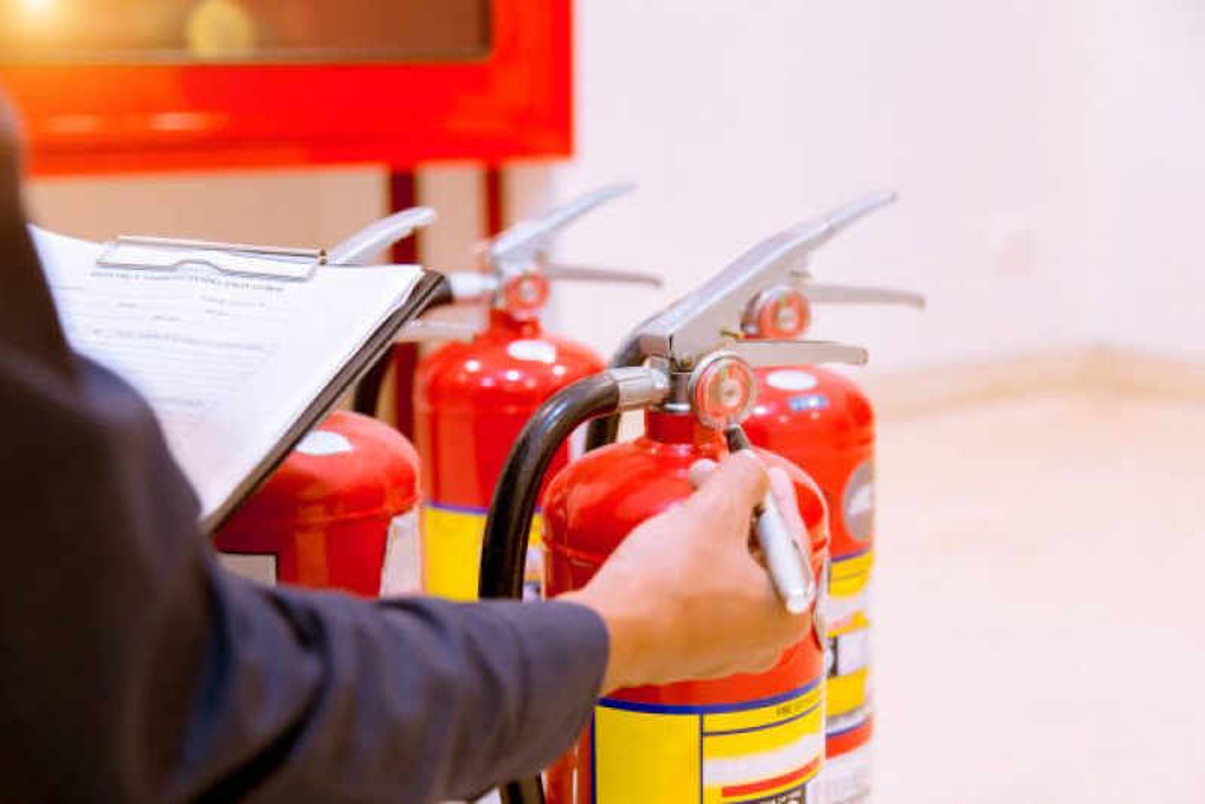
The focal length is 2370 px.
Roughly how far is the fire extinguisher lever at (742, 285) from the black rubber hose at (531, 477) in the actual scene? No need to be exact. It comes to 0.2 m.
